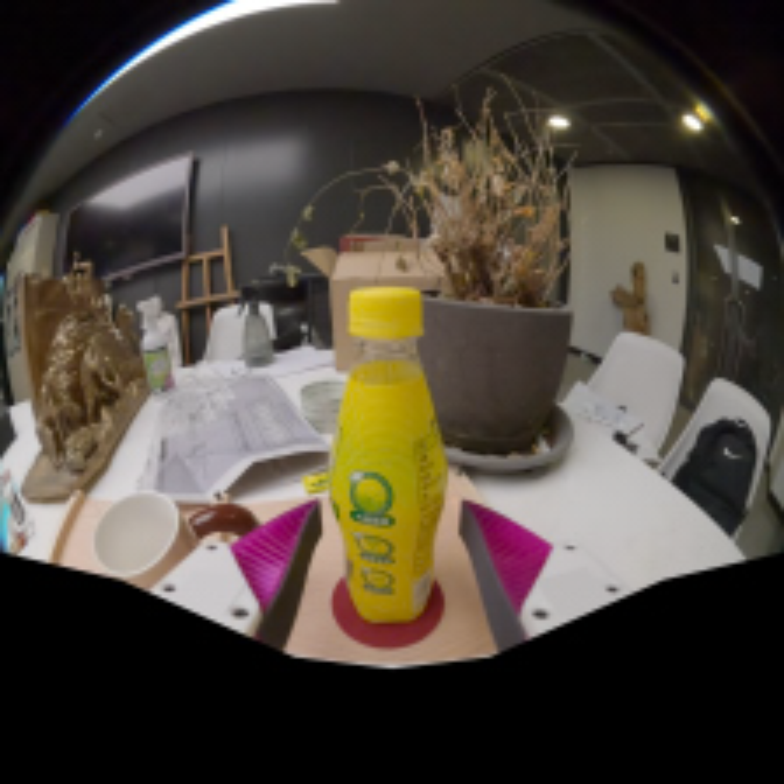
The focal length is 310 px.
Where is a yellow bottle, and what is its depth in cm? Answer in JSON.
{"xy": [386, 470], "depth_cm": 12.0}
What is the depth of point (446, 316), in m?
0.322
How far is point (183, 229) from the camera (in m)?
1.578
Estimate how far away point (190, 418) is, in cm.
46.8
